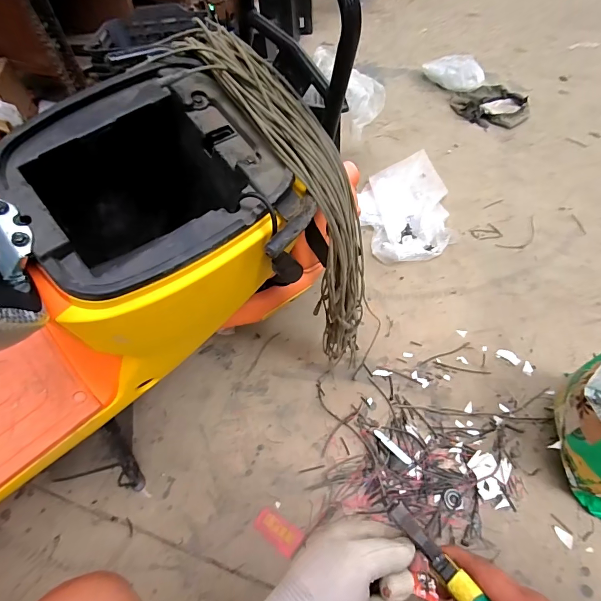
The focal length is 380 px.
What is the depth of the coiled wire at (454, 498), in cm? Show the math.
Edge pixels: (452, 489), (452, 511)
Physical span ≈ 4.2 cm
Apparent span = 511 - 489 = 22 px
Distance = focal length · physical span / apparent span = 380 · 4.2 / 22 = 72.5 cm
